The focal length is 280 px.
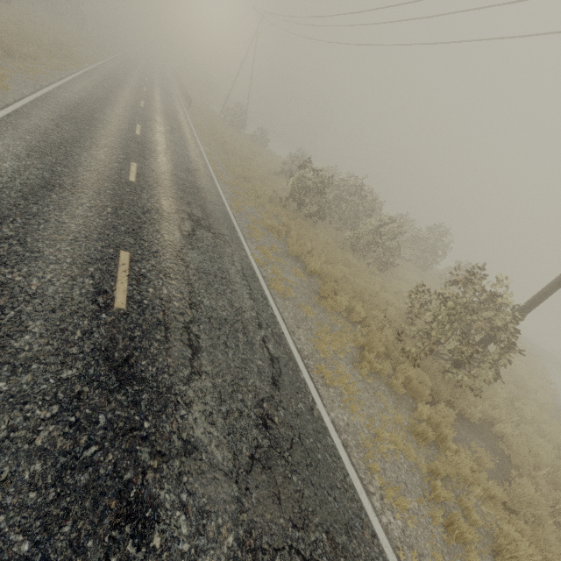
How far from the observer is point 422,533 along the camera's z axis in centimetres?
464

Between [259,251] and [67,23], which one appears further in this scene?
[67,23]

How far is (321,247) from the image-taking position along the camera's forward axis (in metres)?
13.4

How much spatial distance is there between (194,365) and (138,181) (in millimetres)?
7249

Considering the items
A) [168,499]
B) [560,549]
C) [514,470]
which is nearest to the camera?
[168,499]

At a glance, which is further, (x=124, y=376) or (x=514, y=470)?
(x=514, y=470)

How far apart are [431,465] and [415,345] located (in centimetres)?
475

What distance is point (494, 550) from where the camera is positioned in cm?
509

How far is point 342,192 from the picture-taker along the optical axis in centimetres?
1989

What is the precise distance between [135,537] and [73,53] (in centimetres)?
2933

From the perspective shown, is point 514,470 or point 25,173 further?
point 514,470

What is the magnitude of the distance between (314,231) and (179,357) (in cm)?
1193

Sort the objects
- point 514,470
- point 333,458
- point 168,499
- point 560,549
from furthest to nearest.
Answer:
point 514,470 > point 560,549 > point 333,458 > point 168,499

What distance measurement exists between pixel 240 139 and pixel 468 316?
87.9 feet

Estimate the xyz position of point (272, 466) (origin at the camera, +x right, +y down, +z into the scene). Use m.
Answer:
(-0.12, 2.68, 4.03)

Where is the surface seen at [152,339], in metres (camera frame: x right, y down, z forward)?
(-2.14, 0.98, 4.67)

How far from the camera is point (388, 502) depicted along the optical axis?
15.6 ft

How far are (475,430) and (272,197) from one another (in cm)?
1402

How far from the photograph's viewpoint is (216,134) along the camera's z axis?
77.9 feet

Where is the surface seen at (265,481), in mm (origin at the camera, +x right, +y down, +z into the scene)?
(-209, 2737, 3816)

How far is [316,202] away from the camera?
15.9 m
